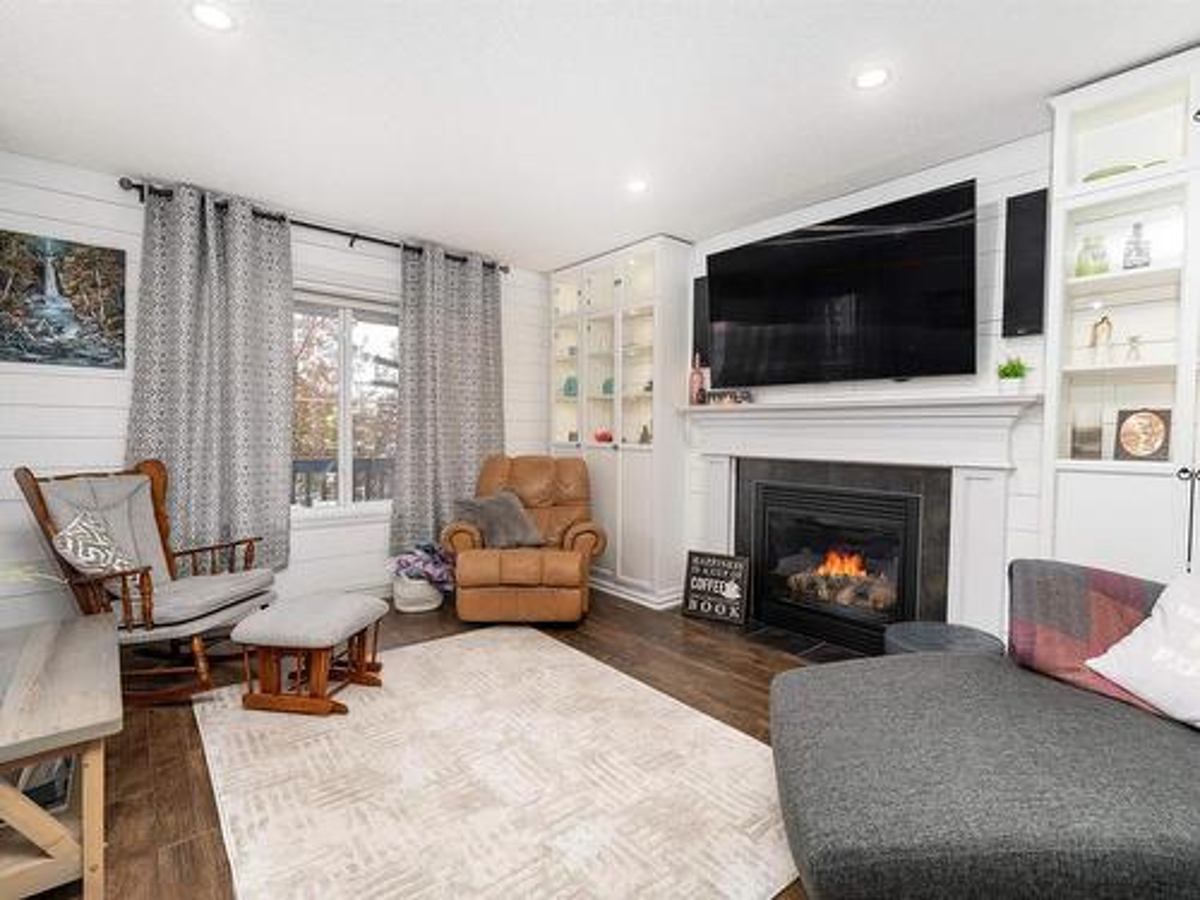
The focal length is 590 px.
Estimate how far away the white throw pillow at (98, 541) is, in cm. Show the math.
Endpoints: (77, 513), (122, 572)
Physical span ≈ 32.8 cm
Apparent span = √((122 - 77)² + (572 - 513)²) = 74 px
Depth = focal length × physical span / apparent span = 590 × 32.8 / 74 = 261.5 cm
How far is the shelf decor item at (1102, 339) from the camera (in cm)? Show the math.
Endpoints: (1102, 313), (1098, 364)
Physical span ≈ 21.3 cm
Apparent span = √((1102 - 1098)² + (364 - 313)²) = 51 px
Depth = focal length × physical span / apparent span = 590 × 21.3 / 51 = 246.4 cm
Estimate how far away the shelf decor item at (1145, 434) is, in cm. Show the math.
Endpoints: (1115, 434), (1170, 434)
Physical span ≈ 21.2 cm
Apparent span = 1170 - 1115 = 55 px
Depth = focal length × physical span / apparent span = 590 × 21.2 / 55 = 227.4 cm
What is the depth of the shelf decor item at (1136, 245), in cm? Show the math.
Endpoints: (1136, 222), (1136, 269)
Physical span ≈ 18.5 cm
Apparent span = 269 - 222 = 47 px
Depth = focal length × physical span / apparent span = 590 × 18.5 / 47 = 232.2 cm
